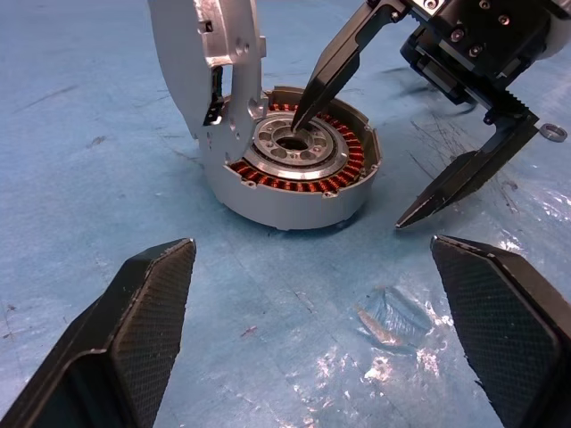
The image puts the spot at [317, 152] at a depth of 19.1 cm.
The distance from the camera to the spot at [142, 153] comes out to 22.0 cm.
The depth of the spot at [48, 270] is 15.8 cm.
